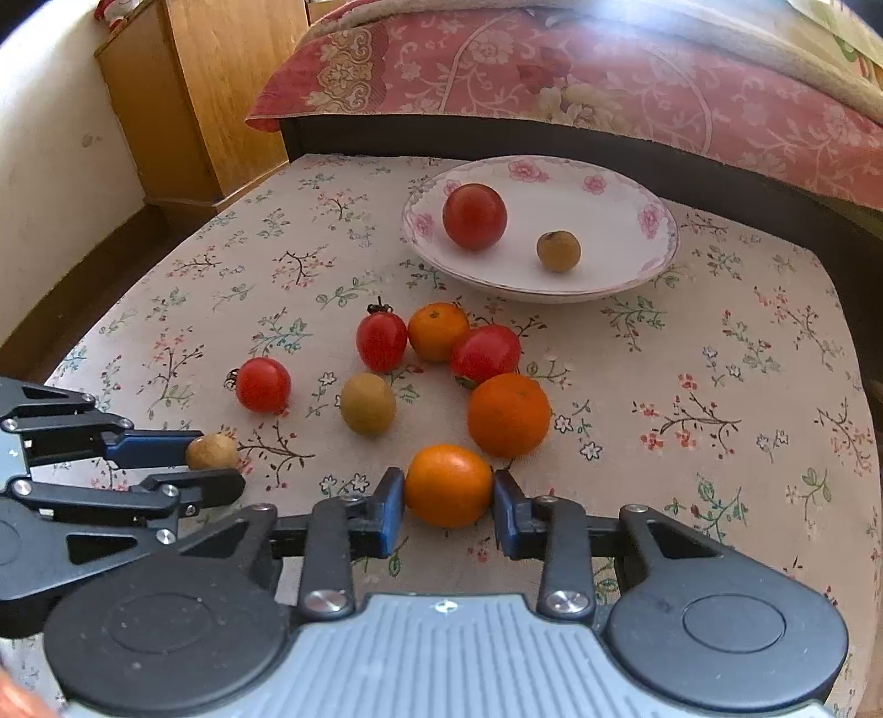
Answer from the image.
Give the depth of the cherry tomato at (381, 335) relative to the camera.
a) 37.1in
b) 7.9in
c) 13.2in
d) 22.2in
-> b
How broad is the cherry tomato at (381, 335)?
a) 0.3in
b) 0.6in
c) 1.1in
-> c
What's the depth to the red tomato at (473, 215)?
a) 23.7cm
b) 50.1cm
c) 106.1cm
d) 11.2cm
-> a
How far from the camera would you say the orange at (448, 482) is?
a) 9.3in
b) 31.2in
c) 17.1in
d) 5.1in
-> d
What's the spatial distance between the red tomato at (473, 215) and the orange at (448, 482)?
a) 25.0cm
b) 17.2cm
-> b
